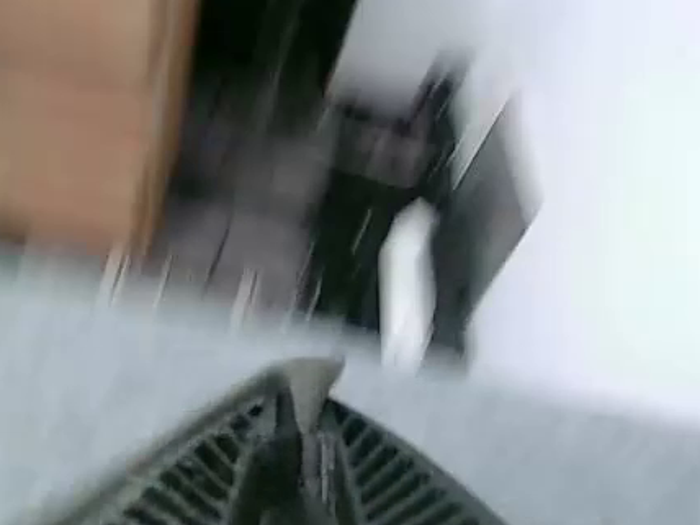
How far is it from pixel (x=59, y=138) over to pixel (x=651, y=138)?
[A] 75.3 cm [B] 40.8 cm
A
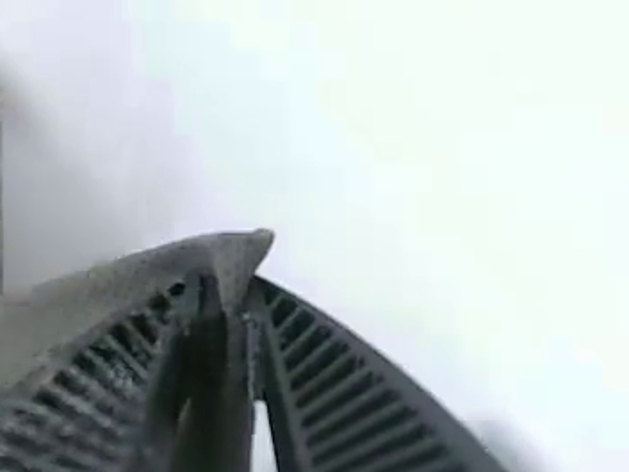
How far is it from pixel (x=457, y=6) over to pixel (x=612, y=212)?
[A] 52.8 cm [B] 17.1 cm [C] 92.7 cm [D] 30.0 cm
B
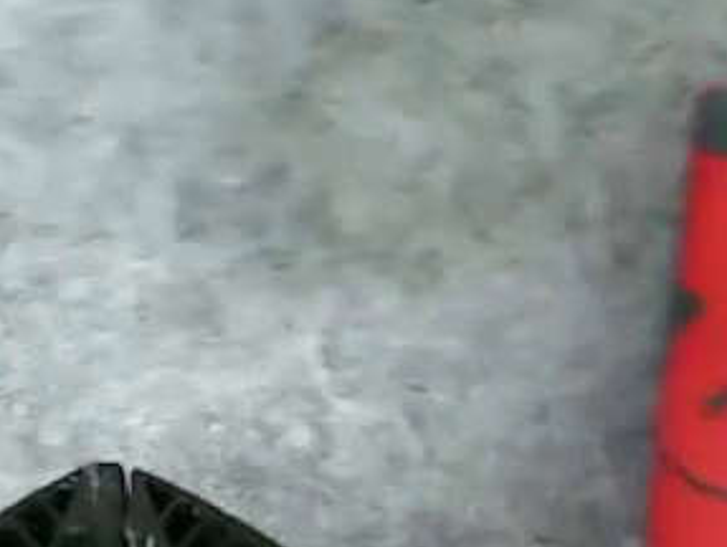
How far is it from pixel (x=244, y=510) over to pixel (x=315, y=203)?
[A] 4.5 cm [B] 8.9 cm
A
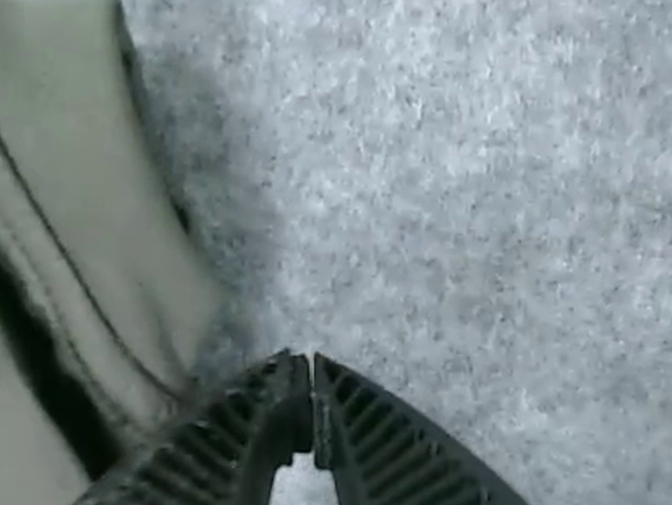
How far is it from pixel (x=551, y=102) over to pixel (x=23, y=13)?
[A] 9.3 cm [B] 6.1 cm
A
